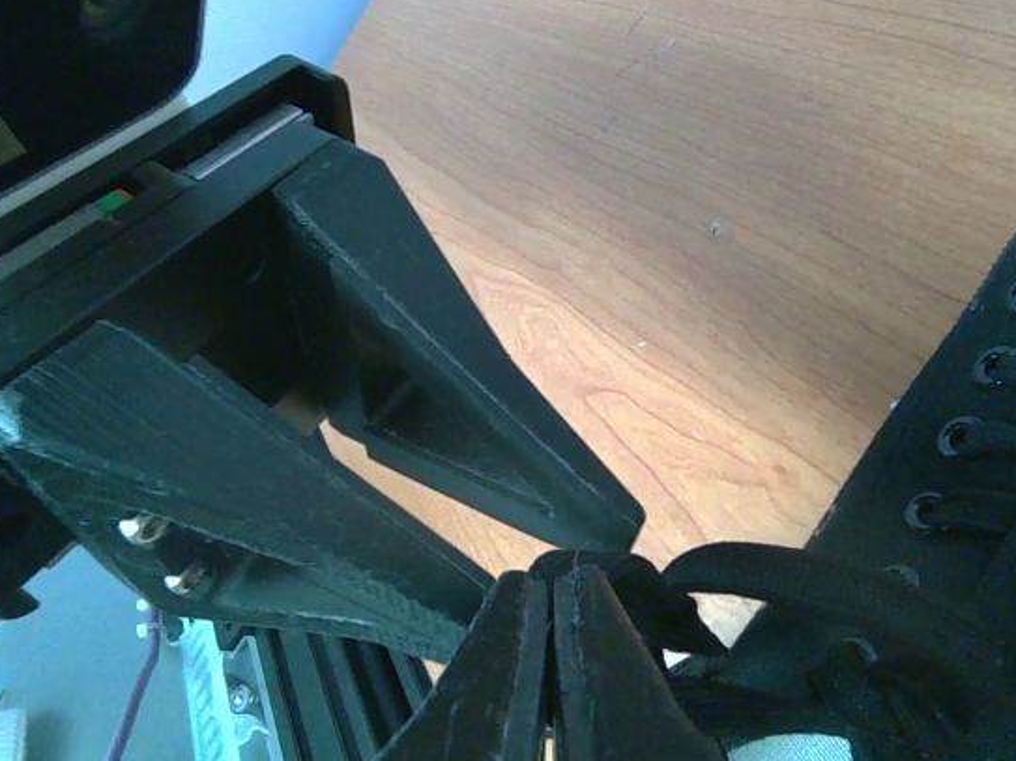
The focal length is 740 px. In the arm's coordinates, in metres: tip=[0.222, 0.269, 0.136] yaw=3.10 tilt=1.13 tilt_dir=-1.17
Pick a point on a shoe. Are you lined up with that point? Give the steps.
Shoe: pixel (945, 642)
Where the gripper would land if it went straight down: (699, 637)
Gap right in the image ≈ 0.033 m
Gap up in the image ≈ -0.003 m
Image right, in the arm's axes = (cos(yaw), sin(yaw)) = (cos(3.10), sin(3.10)) = (-0.999, 0.042)
Image up, in the arm's axes = (-sin(yaw), cos(yaw)) = (-0.042, -0.999)
Move = gap right × image right + gap up × image up = 0.033 × (-0.999, 0.042) + (-0.003) × (-0.042, -0.999) = (-0.033, 0.004) m
New position = tip + move = (0.222, 0.269) + (-0.033, 0.004) = (0.189, 0.273) m
Distance to move = √((-0.033)² + 0.004²) = 0.033 m
Lined up (within 0.02 m)? 0.033 ≥ 0.02, so no
